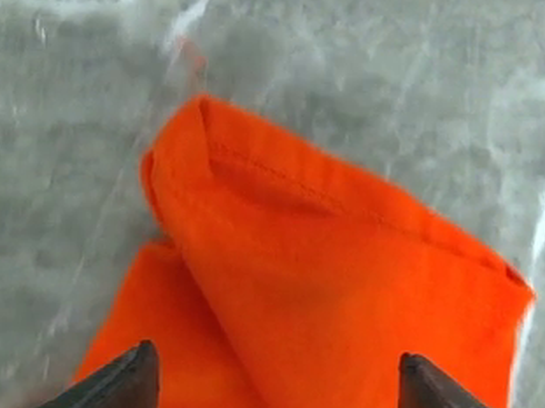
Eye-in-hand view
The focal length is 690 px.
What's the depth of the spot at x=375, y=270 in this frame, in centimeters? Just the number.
21.8

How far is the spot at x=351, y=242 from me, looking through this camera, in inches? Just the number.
8.5

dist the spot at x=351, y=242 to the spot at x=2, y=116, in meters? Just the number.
0.106

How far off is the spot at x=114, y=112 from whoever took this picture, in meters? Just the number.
0.199

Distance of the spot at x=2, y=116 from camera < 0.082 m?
No.

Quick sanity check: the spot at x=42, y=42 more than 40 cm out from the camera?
No.

